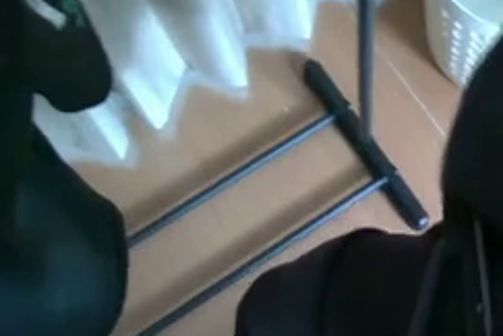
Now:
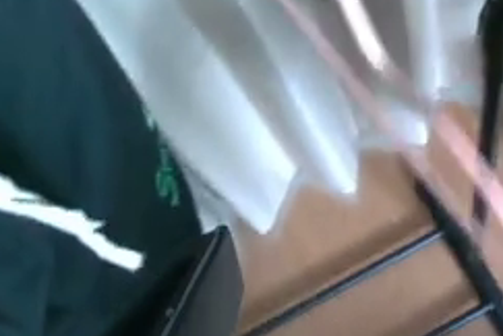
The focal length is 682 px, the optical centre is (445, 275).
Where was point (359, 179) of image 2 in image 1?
[248, 74]
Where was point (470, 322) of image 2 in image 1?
[366, 196]
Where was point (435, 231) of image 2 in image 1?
[326, 116]
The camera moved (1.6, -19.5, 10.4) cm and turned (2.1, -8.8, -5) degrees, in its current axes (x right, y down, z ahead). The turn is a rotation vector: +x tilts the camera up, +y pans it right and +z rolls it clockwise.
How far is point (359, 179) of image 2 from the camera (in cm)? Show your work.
Match in image 1: (248, 74)
Lens distortion: small
Corrected for the turn = (248, 74) rotated by (-2.1, 8.8, 5) degrees = (375, 95)
Disparity in y = 95 − 179 = -84 px
Pixels from centre = 95 − 275 = -180 px
Depth = (focal length × move down − pixels from centre × move ahead) / disparity = (682 × (-19.5) − (-180) × 10.4) / (-84) = (-13299 − (-1872)) / (-84) = -11427 / (-84) = 136.0 cm
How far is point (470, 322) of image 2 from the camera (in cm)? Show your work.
Match in image 1: (366, 196)
Lens distortion: small
Corrected for the turn = (366, 196) rotated by (-2.1, 8.8, 5) degrees = (477, 220)
Disparity in y = 220 − 322 = -102 px
Pixels from centre = 220 − 275 = -55 px
Depth = (focal length × move down − pixels from centre × move ahead) / disparity = (682 × (-19.5) − (-55) × 10.4) / (-102) = (-13299 − (-572)) / (-102) = -12727 / (-102) = 124.8 cm
